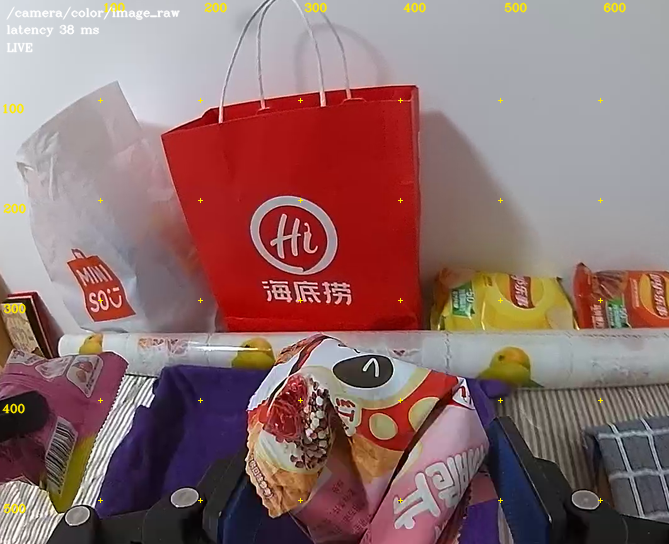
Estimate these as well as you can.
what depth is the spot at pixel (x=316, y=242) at It's roughly 35.6 centimetres from the lens.
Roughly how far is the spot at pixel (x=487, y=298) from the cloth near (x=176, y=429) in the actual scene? It's about 36.6 centimetres.
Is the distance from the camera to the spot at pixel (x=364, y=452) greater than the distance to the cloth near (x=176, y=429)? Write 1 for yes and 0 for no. 0
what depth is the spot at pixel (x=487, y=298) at The depth is 40.6 centimetres.
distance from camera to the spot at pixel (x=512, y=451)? I'd say 7.9 centimetres.
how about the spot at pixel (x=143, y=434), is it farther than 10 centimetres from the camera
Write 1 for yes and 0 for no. 1
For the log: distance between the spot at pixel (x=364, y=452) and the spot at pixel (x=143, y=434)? My estimate is 33.6 centimetres.
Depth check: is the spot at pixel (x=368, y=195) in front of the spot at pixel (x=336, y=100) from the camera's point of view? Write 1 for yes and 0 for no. 1
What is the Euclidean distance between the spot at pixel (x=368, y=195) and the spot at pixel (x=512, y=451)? Around 26.7 centimetres.
